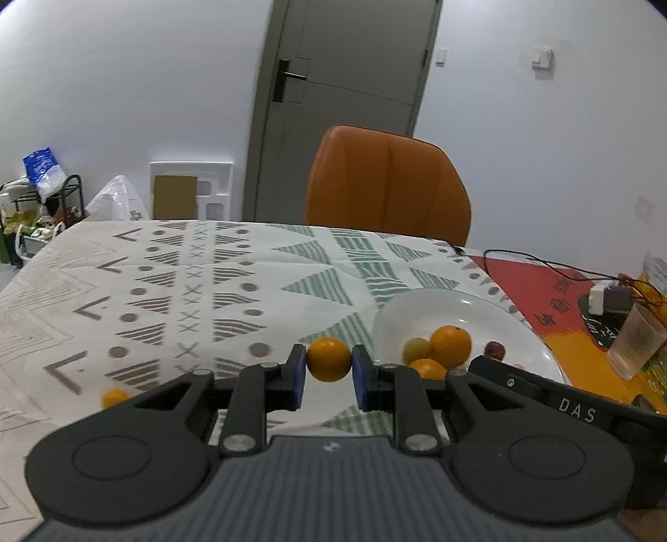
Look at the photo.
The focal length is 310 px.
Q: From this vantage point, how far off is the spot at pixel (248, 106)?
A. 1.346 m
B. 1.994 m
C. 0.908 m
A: A.
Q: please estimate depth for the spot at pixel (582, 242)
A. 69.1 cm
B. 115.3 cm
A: A.
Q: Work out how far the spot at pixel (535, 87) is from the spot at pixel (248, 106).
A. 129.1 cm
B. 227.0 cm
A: A.
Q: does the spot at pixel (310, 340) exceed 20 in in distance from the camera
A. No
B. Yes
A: A.
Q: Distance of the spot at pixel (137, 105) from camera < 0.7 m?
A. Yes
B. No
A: B.
